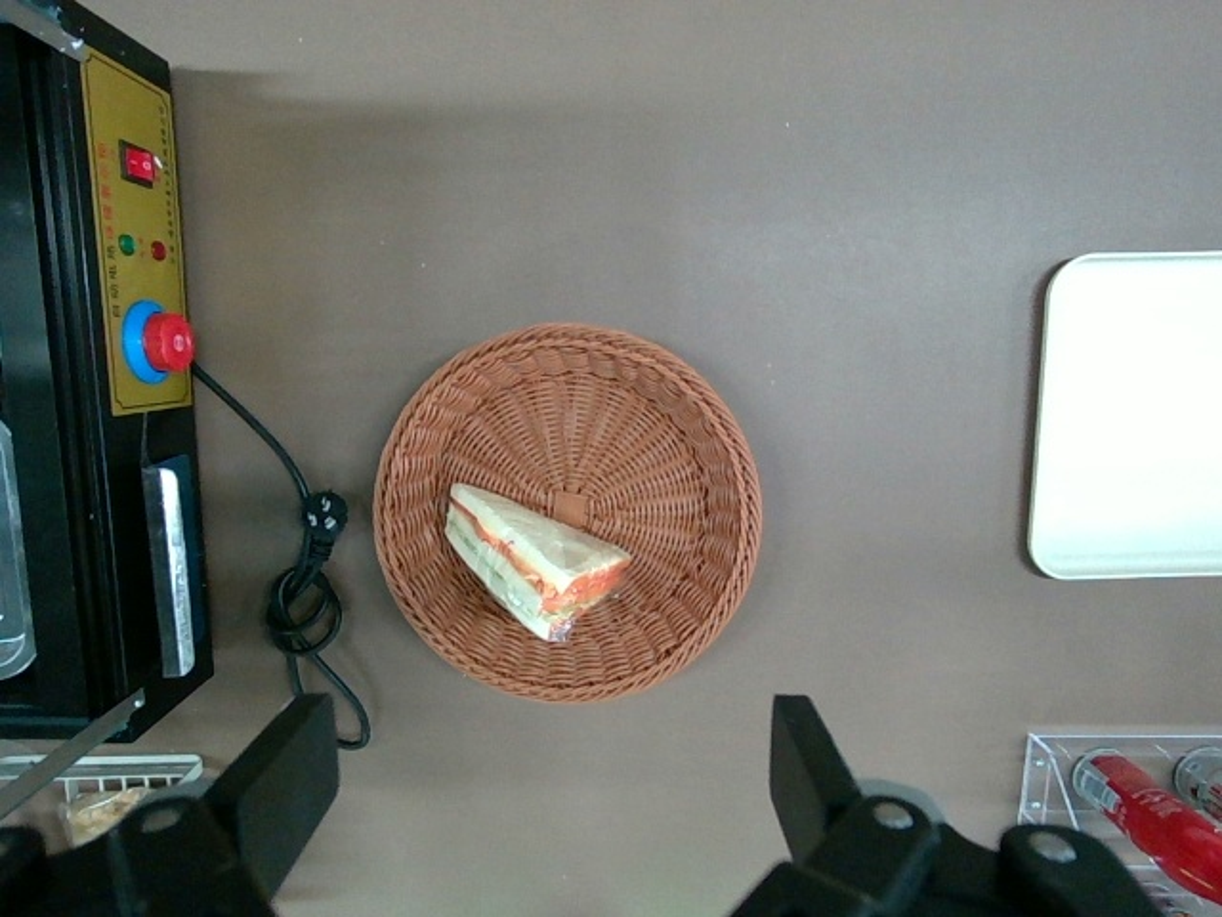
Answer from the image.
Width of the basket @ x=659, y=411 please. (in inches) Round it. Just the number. 11
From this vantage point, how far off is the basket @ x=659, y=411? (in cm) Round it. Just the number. 58
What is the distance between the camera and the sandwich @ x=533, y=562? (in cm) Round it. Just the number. 51
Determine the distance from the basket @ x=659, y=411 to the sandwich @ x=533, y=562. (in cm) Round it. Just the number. 16
